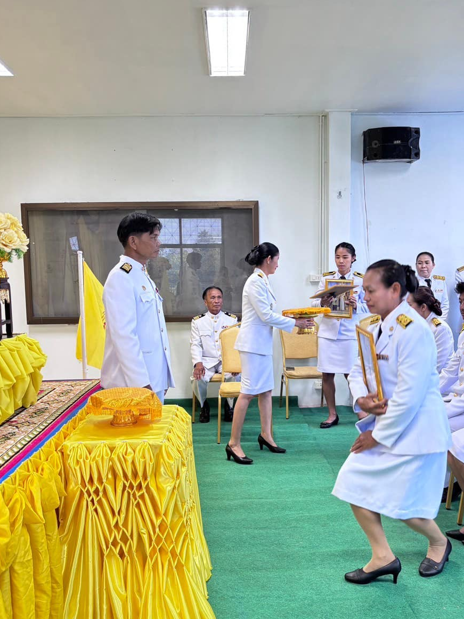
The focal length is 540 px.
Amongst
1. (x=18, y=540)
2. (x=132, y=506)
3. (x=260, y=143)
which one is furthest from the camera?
(x=260, y=143)

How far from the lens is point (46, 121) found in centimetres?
579

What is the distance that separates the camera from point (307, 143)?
233 inches

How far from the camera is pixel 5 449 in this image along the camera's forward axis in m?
1.92

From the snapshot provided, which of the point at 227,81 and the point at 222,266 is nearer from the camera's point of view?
the point at 227,81

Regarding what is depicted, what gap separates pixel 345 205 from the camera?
580 centimetres

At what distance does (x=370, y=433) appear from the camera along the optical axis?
7.67 ft

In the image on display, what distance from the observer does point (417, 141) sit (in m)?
5.75

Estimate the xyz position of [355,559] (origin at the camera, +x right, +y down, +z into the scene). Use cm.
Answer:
(61, 124, 265)

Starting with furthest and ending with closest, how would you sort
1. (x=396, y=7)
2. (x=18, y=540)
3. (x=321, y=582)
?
1. (x=396, y=7)
2. (x=321, y=582)
3. (x=18, y=540)

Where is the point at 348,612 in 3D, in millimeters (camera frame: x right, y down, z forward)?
(488, 1266, 2224)

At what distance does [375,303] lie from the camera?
7.47ft

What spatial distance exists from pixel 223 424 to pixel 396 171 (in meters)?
3.32

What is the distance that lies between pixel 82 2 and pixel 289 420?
3.90m

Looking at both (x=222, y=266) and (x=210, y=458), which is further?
(x=222, y=266)

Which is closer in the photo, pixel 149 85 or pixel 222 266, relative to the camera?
pixel 149 85

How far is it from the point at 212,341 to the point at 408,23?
330 centimetres

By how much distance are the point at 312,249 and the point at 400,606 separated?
420 centimetres

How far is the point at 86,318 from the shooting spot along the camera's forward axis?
16.1ft

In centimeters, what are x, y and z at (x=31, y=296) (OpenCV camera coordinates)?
(-215, -14, 585)

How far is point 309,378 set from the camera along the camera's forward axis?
5.60 metres

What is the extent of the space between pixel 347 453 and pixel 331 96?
11.1 feet

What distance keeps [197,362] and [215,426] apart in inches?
27.1
